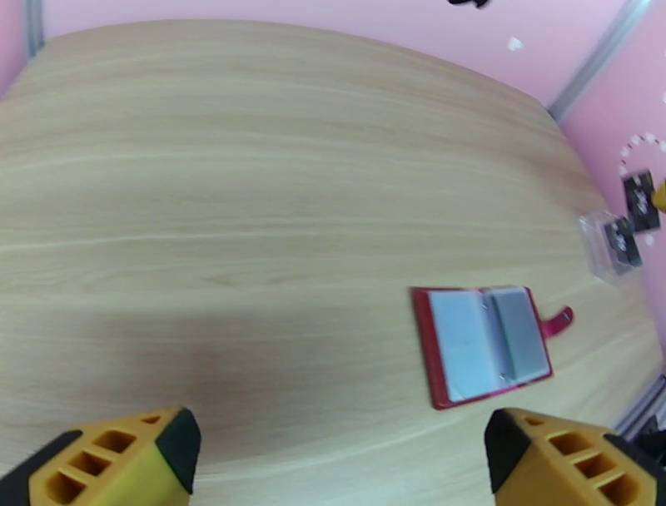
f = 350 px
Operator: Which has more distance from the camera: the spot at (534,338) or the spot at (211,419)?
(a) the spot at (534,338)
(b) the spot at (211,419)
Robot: a
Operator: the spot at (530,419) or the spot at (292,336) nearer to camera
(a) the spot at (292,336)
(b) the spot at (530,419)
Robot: b
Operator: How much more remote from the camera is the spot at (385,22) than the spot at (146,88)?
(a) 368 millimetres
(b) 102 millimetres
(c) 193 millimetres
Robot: c
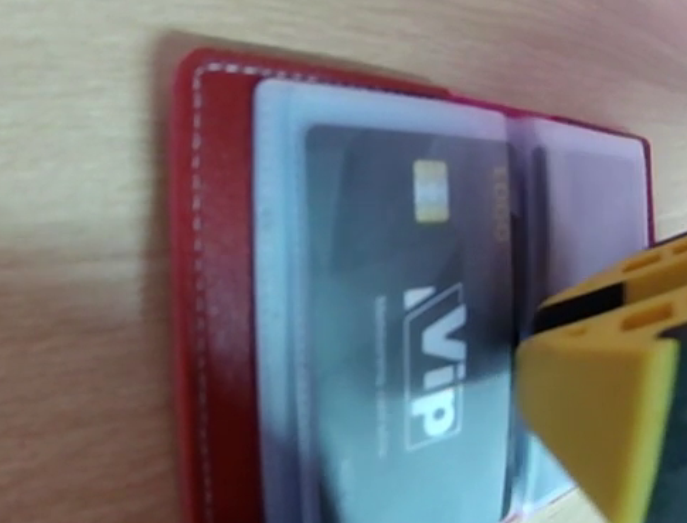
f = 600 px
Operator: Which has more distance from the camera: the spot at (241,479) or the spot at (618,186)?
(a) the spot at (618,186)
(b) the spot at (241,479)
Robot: a
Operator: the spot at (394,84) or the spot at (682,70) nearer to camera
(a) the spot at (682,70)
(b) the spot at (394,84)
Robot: b
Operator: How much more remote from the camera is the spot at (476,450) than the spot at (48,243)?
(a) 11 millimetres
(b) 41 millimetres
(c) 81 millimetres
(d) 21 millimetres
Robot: b
